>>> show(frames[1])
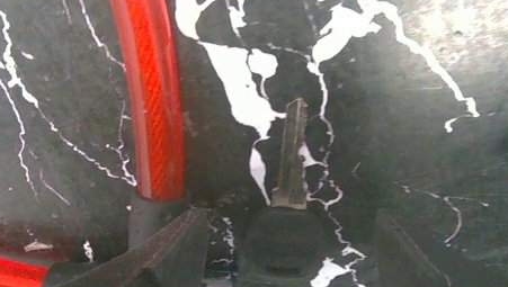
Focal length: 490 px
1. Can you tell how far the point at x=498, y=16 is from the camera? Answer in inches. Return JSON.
{"answer_in": 5.0}
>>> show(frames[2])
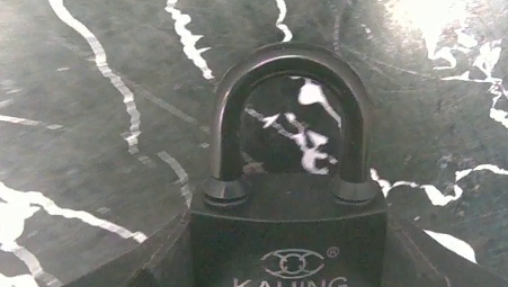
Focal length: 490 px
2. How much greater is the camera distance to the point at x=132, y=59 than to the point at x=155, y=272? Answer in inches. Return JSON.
{"answer_in": 1.9}
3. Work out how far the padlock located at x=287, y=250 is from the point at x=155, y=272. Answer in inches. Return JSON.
{"answer_in": 1.7}
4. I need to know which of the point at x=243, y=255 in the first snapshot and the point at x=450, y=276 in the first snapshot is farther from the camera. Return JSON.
{"answer": "point at x=243, y=255 in the first snapshot"}
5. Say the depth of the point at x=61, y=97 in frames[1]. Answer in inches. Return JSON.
{"answer_in": 5.8}
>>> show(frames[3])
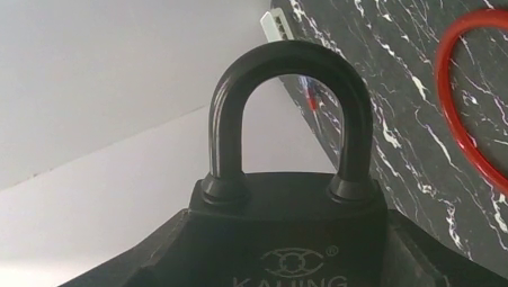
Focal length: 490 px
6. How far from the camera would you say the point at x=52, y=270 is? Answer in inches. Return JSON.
{"answer_in": 34.7}
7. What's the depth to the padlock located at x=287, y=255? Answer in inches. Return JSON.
{"answer_in": 5.0}
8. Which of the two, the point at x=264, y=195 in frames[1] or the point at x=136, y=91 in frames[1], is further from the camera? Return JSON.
{"answer": "point at x=264, y=195 in frames[1]"}
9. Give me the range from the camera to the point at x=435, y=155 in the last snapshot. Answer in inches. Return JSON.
{"answer_in": 20.9}
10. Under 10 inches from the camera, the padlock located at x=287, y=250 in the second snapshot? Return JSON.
{"answer": true}
